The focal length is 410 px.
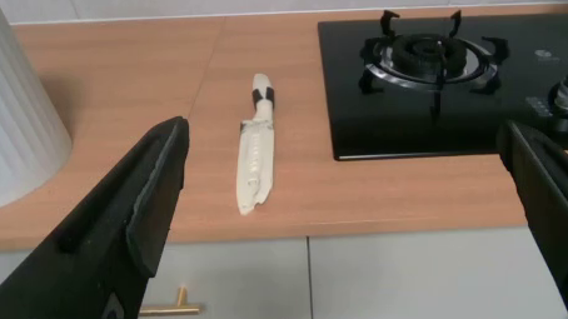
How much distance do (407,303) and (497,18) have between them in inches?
22.93

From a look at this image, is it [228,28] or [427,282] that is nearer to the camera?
[427,282]

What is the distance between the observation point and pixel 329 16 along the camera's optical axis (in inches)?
32.65

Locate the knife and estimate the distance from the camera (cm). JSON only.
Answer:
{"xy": [255, 141], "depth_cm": 49.4}

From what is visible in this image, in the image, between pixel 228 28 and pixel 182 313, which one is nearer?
pixel 182 313

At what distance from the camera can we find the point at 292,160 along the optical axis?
485mm

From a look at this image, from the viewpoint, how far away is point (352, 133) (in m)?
0.51

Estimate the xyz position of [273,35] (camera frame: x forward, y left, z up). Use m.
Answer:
(0.760, 0.019, 0.233)

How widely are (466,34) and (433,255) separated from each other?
444 millimetres

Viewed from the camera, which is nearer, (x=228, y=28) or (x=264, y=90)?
(x=264, y=90)

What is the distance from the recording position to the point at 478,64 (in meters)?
0.62

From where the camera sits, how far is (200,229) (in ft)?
1.37

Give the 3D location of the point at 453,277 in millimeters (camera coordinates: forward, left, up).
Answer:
(519, -220, -153)

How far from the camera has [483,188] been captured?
1.426ft

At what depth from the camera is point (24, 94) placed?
1.424ft

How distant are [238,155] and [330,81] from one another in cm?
20.6

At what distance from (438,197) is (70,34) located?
0.74 meters

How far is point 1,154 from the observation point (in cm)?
42.6
